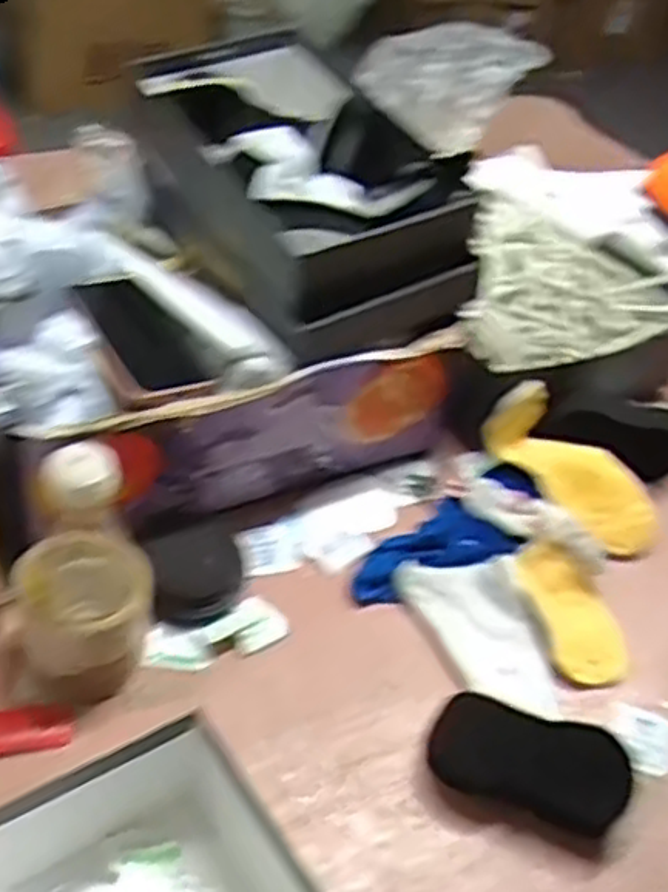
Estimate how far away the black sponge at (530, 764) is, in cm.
61.9
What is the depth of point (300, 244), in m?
0.75
